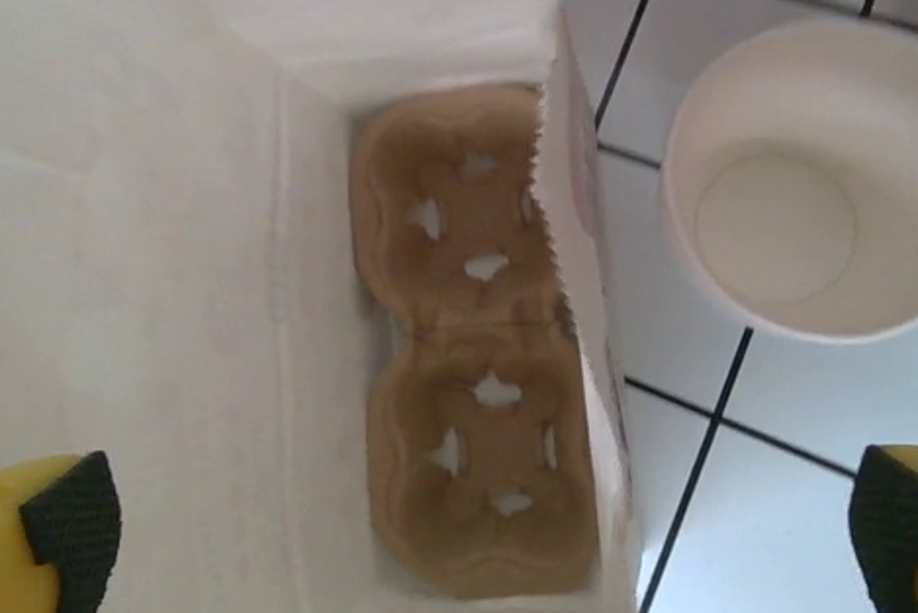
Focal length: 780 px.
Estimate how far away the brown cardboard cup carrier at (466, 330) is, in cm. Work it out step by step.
True span ~ 21.7 cm
Opposite edges: (447, 90), (489, 596)
Span in pixels = sqrt((489 - 447)**2 + (596 - 90)**2) = 508 px
Distance = focal length * true span / span in pixels = 780 * 21.7 / 508 = 33.3 cm
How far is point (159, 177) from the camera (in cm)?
23.6
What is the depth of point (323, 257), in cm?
33.1
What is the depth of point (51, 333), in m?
0.189
